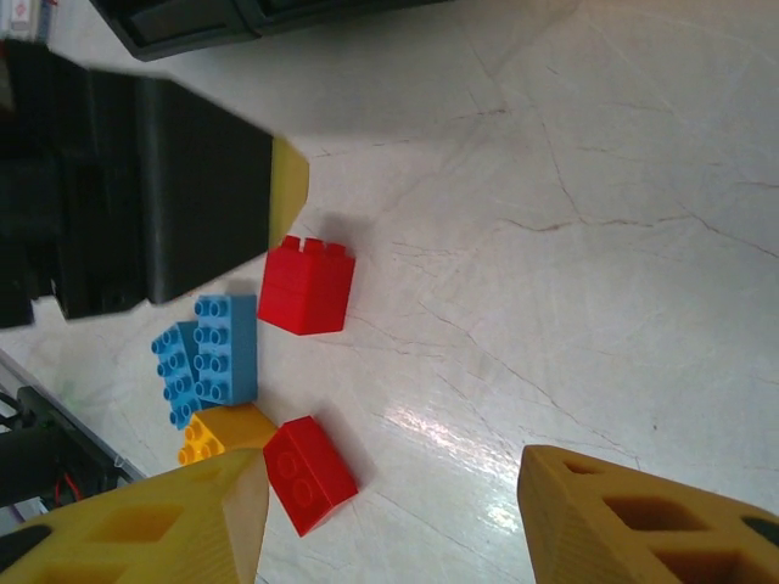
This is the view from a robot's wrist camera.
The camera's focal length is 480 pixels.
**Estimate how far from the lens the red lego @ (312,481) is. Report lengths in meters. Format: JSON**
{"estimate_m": 0.234}

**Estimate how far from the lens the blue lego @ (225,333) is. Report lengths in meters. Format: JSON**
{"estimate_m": 0.275}

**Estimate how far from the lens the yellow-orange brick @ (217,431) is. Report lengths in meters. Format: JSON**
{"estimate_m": 0.257}

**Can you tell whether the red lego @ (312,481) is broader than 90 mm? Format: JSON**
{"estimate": false}

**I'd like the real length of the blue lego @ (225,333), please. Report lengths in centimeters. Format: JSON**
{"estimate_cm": 6.3}

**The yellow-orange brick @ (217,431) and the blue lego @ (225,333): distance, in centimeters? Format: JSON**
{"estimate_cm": 5.4}

